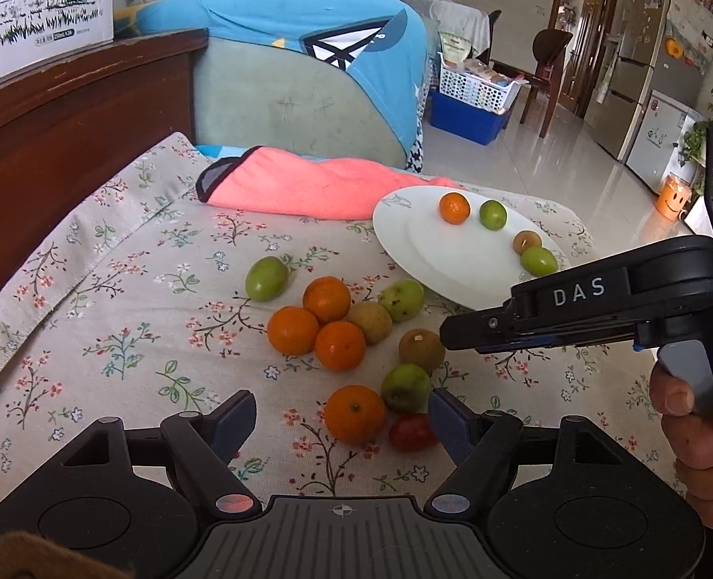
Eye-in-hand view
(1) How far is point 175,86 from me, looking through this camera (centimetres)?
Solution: 39.3
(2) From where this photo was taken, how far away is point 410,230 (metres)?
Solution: 0.344
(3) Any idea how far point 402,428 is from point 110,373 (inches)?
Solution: 7.2
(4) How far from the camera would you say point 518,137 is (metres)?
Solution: 2.023
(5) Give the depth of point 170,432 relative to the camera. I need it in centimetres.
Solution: 8.2
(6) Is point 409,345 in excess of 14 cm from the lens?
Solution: yes
